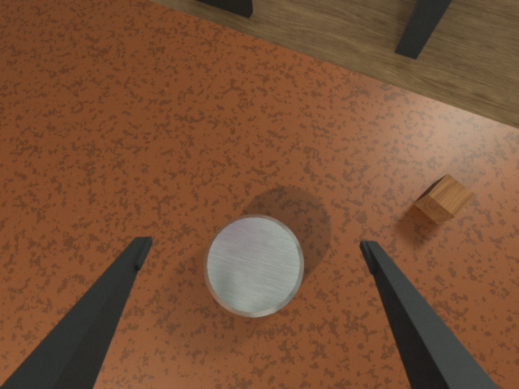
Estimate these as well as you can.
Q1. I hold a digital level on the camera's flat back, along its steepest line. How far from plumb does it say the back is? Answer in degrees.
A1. 72

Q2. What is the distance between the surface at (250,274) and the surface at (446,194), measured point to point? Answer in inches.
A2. 7

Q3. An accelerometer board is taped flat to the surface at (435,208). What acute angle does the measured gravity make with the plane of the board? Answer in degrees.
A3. 0

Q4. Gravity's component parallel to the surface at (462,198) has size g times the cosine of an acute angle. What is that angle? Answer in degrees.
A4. 90

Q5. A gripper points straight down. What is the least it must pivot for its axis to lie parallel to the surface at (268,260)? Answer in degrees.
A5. 90

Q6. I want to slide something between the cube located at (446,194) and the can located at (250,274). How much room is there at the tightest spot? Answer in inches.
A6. 5

